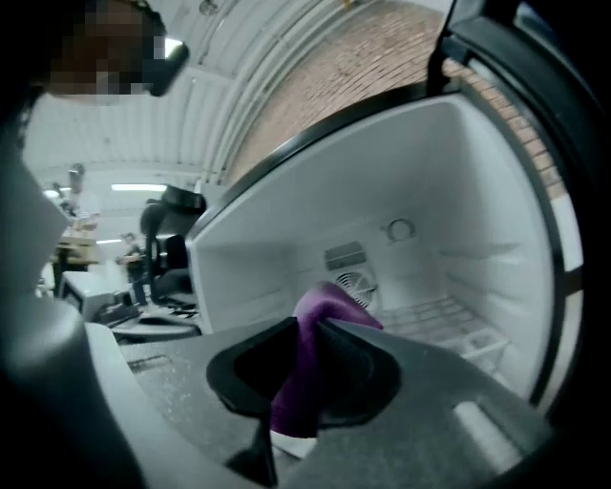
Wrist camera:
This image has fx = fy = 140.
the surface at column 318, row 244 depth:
0.323 metres
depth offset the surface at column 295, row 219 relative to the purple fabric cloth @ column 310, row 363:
0.114 metres
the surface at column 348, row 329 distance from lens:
0.086 metres
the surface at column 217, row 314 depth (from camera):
0.213 metres
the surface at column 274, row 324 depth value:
0.096 metres
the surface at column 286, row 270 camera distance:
0.368 metres
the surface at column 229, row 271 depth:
0.258 metres
